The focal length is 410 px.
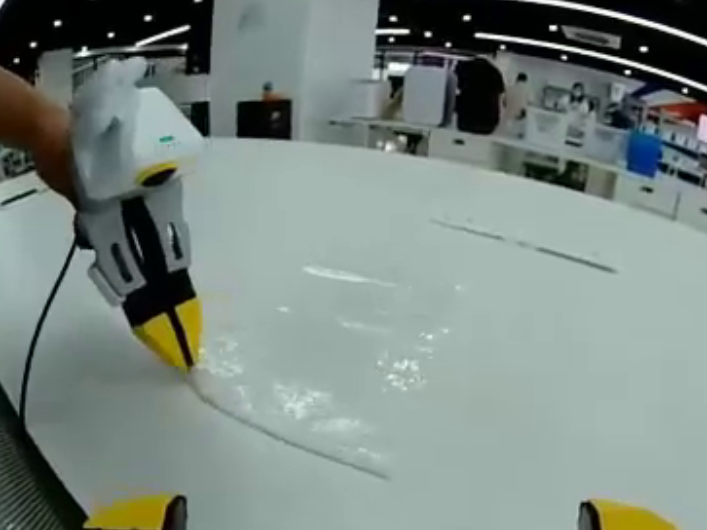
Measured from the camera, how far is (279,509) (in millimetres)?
184

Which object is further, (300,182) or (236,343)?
(300,182)

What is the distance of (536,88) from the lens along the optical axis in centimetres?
482.4

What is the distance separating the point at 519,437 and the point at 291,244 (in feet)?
1.233

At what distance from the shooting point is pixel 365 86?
2644mm

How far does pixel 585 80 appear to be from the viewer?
4605 mm

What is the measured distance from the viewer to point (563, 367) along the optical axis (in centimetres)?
30.5

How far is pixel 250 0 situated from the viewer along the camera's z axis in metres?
2.603

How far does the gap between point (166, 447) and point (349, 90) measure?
290.0 centimetres

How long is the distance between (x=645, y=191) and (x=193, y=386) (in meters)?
2.427

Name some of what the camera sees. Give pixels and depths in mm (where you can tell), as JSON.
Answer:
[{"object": "black cable", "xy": [37, 330]}, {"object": "table", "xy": [633, 373], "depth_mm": 294}, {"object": "bag", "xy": [339, 363], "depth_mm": 306}]

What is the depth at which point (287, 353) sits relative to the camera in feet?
1.029

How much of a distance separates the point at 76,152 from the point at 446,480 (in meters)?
0.281

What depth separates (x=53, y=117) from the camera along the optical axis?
0.680 ft

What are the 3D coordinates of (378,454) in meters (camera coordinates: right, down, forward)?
(0.014, 0.111, 0.223)

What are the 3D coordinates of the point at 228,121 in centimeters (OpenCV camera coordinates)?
(-98.0, -113.6, 300.1)

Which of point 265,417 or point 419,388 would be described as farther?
point 419,388

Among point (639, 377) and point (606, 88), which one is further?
point (606, 88)
